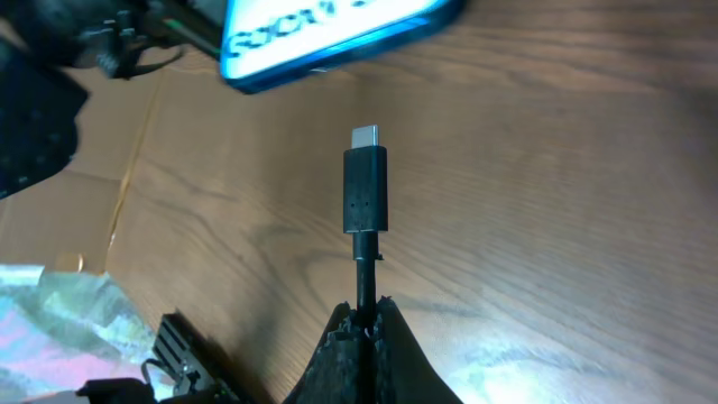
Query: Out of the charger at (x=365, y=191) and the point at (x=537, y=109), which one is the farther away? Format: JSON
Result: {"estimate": "point at (x=537, y=109)"}
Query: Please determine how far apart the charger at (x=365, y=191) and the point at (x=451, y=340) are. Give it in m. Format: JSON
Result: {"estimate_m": 0.236}
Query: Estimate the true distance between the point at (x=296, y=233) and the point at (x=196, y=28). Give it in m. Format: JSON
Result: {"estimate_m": 0.290}
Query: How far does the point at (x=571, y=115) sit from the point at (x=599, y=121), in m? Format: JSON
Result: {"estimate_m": 0.019}
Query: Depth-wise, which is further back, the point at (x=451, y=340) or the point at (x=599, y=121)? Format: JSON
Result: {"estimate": "point at (x=451, y=340)"}
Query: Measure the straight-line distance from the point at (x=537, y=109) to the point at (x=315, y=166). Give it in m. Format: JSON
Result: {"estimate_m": 0.238}
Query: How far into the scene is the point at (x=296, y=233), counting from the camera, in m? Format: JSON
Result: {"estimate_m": 0.423}
